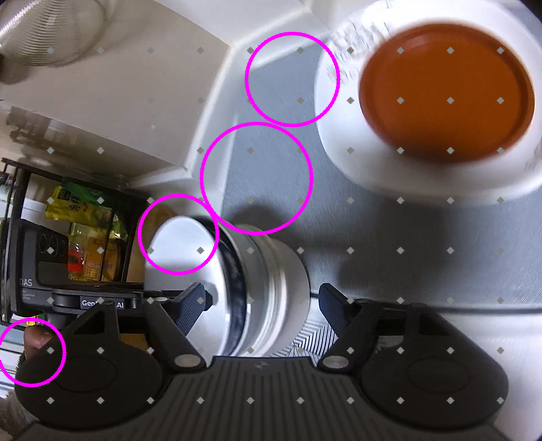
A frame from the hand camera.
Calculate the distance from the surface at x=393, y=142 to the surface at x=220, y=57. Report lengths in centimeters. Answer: 30.6 cm
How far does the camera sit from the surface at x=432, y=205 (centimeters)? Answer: 15.3 cm
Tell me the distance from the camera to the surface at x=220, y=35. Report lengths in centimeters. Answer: 30.7 cm
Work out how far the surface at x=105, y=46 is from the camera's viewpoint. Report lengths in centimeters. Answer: 20.1 cm
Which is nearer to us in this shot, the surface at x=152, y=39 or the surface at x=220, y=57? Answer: the surface at x=152, y=39
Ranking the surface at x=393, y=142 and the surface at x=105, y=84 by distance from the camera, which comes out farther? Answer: the surface at x=105, y=84
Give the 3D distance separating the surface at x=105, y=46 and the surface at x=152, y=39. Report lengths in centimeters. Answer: 6.8 cm
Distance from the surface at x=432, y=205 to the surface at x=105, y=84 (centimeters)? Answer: 35.0 cm
